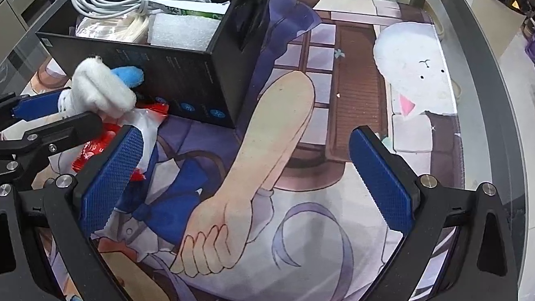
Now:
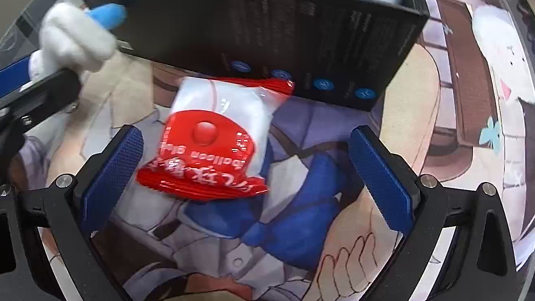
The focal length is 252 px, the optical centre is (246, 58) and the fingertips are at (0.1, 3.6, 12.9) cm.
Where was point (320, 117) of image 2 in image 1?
[194, 131]
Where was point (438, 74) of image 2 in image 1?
[314, 96]
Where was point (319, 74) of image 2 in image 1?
[180, 100]
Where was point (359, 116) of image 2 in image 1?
[225, 132]
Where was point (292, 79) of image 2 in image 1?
[168, 103]
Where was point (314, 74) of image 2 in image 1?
[178, 100]
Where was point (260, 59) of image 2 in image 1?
[145, 90]
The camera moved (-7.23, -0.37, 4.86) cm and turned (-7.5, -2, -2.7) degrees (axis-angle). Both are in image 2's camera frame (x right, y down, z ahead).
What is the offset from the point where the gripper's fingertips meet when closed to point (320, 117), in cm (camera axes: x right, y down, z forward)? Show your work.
Match in image 1: (194, 131)
Lens distortion: small
With the camera's turn undone = (194, 131) rotated by (7.5, 2, 2.7) degrees = (202, 94)
Shift in x = 202 - 320 = -118 px
Pixels from centre = 202 - 246 = -44 px
Depth = (focal length * move right - pixels from centre * move ahead) / shift = (252 * (-7.23) - (-44) * 4.86) / (-118) = (-1821.96 - (-213.84)) / (-118) = -1608.12 / (-118) = 13.6 cm
Right of the camera ≈ 4.2 cm
Down from the camera ≈ 3.3 cm
Offset = (right, down, depth) - fingertips = (4.2, 3.3, 13.6) - (0.1, 3.6, 12.9) = (4.1, -0.3, 0.7) cm
Between the fingers? maybe
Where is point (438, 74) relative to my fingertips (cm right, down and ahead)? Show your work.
Match in image 1: (314, 96)
Lens distortion: too large to triangulate
Depth by eye ≈ 13.1 cm
Right of the camera ≈ 12.7 cm
Down from the camera ≈ 1.1 cm
Offset = (right, down, depth) - fingertips = (12.7, 1.1, 13.1) - (0.1, 3.6, 12.9) = (12.6, -2.5, 0.2) cm
Between the fingers? no
